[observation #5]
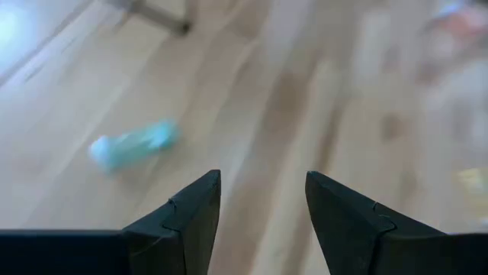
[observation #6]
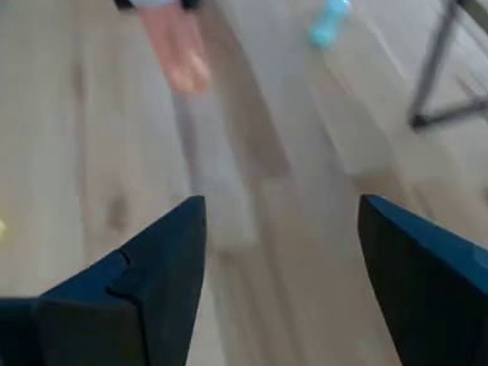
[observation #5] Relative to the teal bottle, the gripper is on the right.
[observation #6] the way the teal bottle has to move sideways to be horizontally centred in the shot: left.
